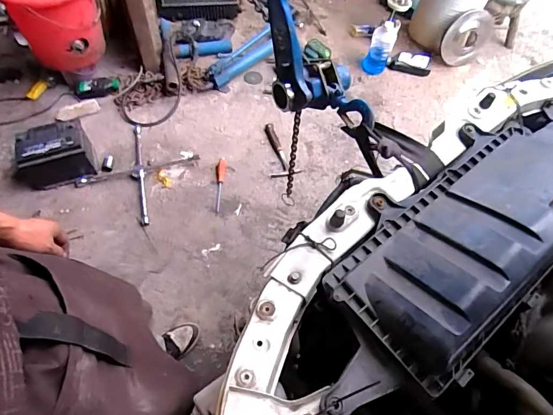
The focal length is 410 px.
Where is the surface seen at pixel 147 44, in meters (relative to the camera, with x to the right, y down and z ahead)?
(-0.576, -0.726, 1.812)

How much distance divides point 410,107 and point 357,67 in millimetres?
378

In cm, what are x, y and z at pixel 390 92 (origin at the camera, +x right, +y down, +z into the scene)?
(59.6, -59.8, 211.5)

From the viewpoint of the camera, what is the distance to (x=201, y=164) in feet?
5.718

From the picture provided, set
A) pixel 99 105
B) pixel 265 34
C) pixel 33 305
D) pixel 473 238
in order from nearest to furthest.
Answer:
1. pixel 33 305
2. pixel 473 238
3. pixel 99 105
4. pixel 265 34

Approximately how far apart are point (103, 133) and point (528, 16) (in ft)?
7.859

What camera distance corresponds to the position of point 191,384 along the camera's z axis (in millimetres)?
728

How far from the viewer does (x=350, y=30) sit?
2.358 meters

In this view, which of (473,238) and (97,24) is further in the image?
(97,24)

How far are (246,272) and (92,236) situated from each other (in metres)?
0.603

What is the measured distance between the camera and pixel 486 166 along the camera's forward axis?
66.9 centimetres

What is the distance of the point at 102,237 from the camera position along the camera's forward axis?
5.065 feet

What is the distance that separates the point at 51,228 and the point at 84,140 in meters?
1.075

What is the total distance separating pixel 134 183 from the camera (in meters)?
1.690

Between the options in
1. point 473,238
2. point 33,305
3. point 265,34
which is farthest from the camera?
point 265,34

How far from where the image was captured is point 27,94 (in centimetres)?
188.6

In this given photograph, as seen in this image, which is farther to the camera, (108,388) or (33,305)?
(108,388)

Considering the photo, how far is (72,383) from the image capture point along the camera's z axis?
0.421 metres

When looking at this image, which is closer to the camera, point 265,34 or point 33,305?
point 33,305

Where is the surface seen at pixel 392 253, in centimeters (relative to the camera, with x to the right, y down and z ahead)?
(16.5, 6.6, 57.7)

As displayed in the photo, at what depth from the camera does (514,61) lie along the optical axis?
7.629 feet

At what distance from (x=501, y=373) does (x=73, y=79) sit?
2025mm

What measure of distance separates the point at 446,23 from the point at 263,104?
1.049 m
